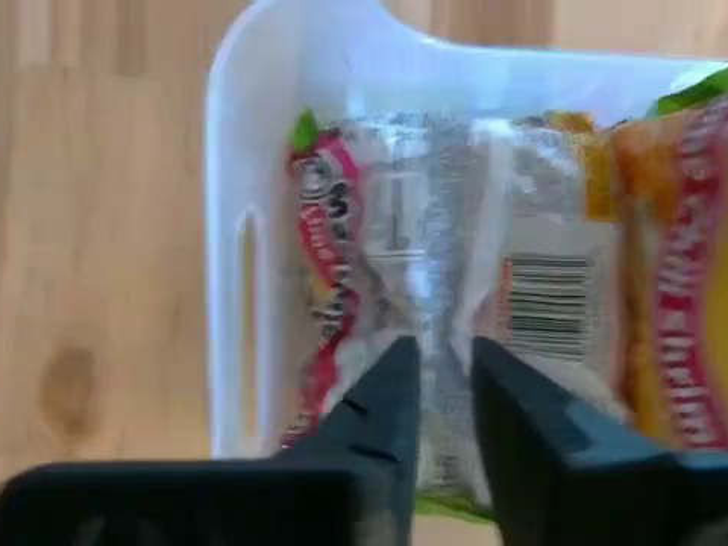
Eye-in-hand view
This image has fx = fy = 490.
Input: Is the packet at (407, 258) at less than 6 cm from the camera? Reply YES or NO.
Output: NO
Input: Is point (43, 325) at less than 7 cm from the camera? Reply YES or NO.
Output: NO
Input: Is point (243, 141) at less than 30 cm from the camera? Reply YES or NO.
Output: YES
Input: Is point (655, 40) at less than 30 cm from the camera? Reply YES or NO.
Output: YES
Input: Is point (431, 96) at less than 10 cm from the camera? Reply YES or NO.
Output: NO
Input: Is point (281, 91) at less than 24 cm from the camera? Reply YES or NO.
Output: YES
